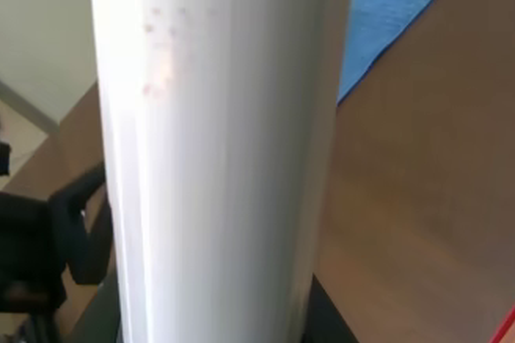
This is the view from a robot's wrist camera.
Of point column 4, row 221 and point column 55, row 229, point column 55, row 229 is lower.
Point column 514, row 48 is 0 millimeters above the table.
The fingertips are 271 millimeters off the table.
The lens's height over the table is 343 millimeters.
